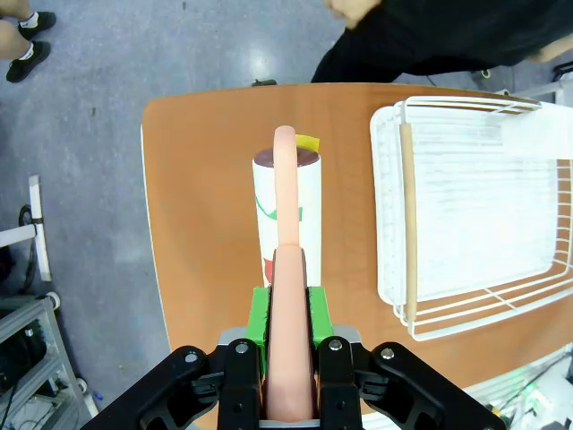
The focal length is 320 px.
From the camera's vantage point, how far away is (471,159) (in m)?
0.491

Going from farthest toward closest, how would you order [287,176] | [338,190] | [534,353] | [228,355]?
1. [534,353]
2. [338,190]
3. [287,176]
4. [228,355]

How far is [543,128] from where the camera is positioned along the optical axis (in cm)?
49.6

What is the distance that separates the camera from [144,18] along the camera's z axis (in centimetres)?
113.4

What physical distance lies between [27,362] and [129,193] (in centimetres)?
94.9

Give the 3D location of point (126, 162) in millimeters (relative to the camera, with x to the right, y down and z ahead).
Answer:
(-655, -235, 1213)

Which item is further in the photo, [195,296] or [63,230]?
[63,230]

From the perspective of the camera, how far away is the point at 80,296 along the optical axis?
1.268 m

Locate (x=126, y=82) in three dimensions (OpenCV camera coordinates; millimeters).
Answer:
(-669, -575, 1167)

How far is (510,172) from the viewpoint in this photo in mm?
500

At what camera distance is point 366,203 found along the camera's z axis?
0.490 metres

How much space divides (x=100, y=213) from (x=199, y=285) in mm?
997

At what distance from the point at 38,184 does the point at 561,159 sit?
1857 millimetres

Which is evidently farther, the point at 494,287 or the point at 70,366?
the point at 70,366

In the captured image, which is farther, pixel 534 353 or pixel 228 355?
pixel 534 353

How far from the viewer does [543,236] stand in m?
0.521

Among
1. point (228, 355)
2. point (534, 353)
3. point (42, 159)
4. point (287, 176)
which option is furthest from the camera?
point (42, 159)

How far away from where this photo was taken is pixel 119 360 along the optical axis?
51.93 inches

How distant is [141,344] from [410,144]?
1426 mm

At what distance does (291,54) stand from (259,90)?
88.3cm

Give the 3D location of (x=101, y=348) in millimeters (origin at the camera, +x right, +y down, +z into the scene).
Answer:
(-888, 616, 1305)

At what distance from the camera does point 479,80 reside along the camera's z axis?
123.2cm

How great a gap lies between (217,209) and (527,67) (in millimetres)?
1770
